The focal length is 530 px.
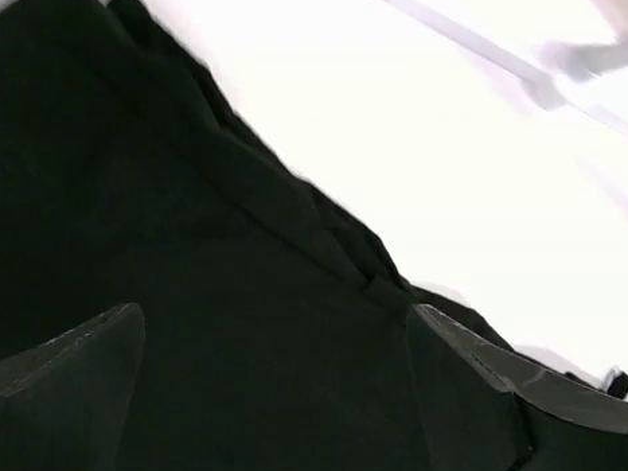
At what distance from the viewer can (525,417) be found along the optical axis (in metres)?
0.08

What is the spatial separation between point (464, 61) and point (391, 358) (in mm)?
232

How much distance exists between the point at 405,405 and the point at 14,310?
25.0 cm

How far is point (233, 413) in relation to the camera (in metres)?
0.31

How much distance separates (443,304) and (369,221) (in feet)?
0.28

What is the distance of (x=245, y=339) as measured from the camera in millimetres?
320

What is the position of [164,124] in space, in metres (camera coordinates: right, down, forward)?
(-0.087, -0.064, 0.306)

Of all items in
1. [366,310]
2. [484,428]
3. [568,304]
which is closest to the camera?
[484,428]

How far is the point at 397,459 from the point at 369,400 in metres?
0.05

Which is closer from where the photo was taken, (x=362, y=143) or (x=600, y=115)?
(x=362, y=143)

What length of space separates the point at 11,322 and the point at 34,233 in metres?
0.05

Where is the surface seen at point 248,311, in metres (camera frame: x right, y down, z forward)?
(-0.041, 0.047, 0.322)

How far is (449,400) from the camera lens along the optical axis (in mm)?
112

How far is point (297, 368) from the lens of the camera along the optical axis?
0.33m

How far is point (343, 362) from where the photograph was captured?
34.3cm

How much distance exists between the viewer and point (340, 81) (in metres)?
0.37

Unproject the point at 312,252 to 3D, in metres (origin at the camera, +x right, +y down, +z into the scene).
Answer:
(-0.001, 0.011, 0.339)

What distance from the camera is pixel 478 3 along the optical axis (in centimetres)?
40.3

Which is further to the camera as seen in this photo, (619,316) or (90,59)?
(619,316)

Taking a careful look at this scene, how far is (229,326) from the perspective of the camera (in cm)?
31.6

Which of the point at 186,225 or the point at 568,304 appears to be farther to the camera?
the point at 568,304

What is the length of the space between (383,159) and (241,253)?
4.98 inches

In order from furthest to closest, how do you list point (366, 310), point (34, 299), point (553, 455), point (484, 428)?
point (366, 310) → point (34, 299) → point (484, 428) → point (553, 455)
